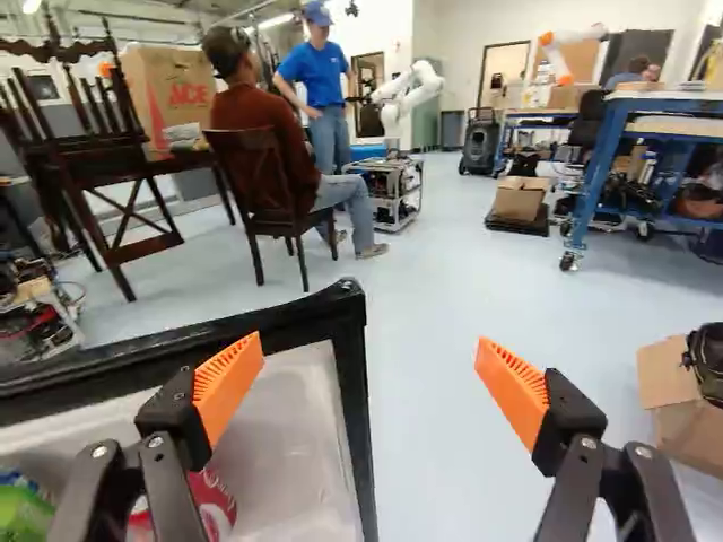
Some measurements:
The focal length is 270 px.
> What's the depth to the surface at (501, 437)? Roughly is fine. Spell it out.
eighty-nine centimetres
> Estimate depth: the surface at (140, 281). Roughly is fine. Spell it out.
one hundred eighty-seven centimetres
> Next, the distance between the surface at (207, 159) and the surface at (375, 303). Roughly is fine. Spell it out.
one hundred fifty-five centimetres
